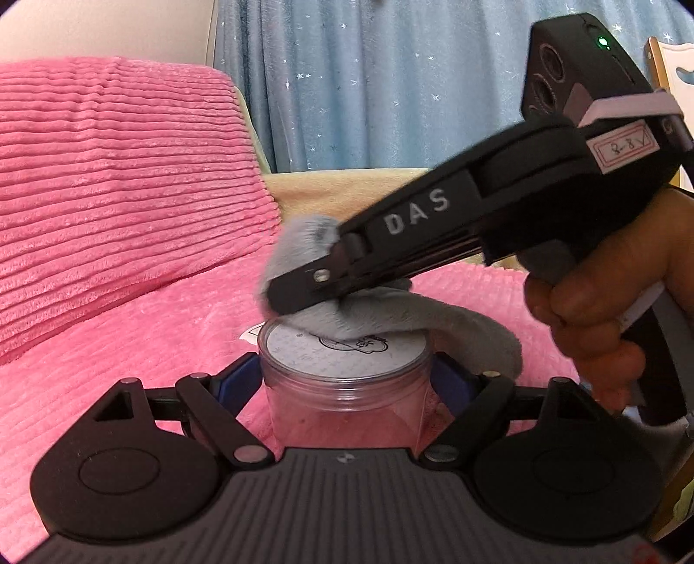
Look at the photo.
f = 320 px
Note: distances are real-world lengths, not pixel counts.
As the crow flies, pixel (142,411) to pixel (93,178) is 17 inches.
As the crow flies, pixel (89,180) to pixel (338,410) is 18 inches.
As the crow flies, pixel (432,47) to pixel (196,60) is 27 inches.
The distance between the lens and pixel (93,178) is 13 inches.
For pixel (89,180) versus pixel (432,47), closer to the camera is pixel (89,180).
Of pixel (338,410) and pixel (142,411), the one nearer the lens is pixel (142,411).
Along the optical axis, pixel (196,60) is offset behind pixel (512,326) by 16 inches.
